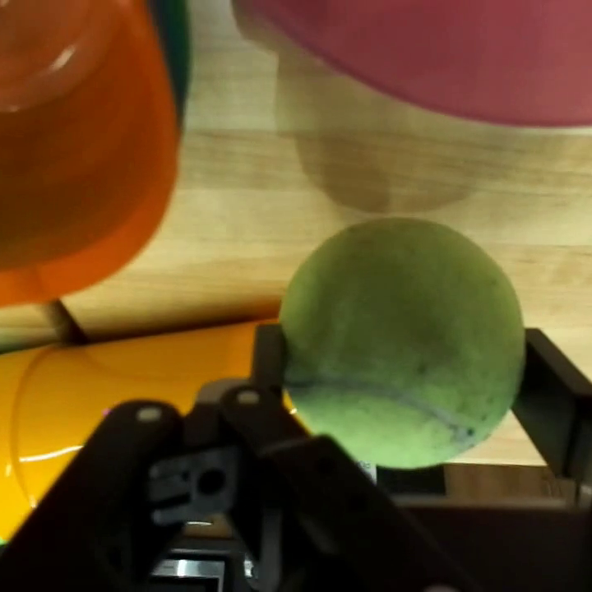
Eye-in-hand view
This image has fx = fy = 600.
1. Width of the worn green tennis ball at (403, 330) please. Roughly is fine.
roughly 6 centimeters
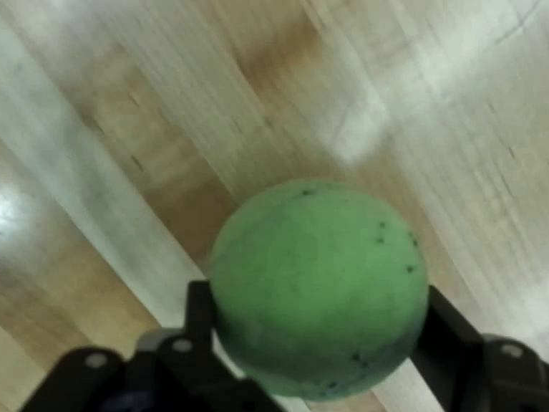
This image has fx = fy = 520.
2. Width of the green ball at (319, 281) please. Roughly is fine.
roughly 6 centimeters
